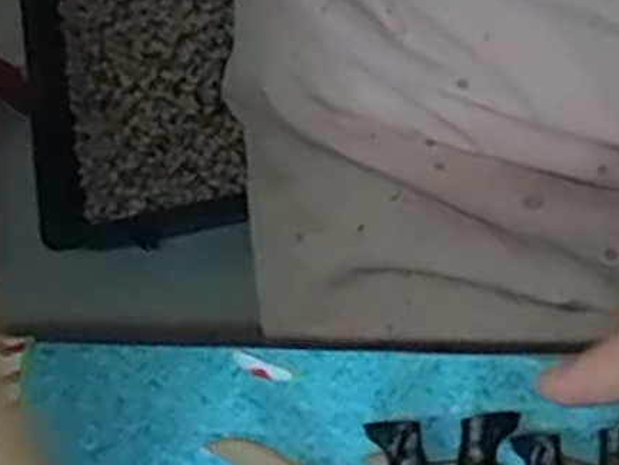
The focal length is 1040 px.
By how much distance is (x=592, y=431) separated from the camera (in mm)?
269

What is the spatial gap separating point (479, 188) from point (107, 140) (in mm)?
733

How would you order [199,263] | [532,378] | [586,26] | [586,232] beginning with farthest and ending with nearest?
[199,263], [586,232], [586,26], [532,378]

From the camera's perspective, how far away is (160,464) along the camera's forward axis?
0.927 ft

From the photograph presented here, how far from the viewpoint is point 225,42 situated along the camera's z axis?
108.9 cm

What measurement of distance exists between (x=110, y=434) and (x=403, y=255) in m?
0.182

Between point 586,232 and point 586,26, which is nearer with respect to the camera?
point 586,26

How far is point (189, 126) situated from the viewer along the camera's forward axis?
1.077 meters

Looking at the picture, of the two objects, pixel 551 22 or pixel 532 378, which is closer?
pixel 532 378

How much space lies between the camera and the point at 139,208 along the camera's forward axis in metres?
1.076

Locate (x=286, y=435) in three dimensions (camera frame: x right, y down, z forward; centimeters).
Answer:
(-0.6, 5.5, 28.2)

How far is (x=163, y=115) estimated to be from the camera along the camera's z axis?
1082 mm

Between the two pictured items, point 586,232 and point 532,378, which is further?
point 586,232

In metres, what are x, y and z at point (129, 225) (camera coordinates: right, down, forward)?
(-0.181, -0.007, 1.072)

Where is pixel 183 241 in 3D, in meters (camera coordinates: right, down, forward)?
(-0.125, 0.009, 1.060)

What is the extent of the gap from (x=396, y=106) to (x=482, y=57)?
4.5cm

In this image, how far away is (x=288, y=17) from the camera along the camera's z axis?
458 millimetres

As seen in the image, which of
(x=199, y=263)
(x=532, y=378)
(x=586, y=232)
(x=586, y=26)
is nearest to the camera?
(x=532, y=378)

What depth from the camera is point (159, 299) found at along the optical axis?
3.409ft

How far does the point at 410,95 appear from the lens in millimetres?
415

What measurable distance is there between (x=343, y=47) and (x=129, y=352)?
0.599 feet

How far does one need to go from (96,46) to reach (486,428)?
3.131 ft

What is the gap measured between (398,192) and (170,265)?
0.646 meters
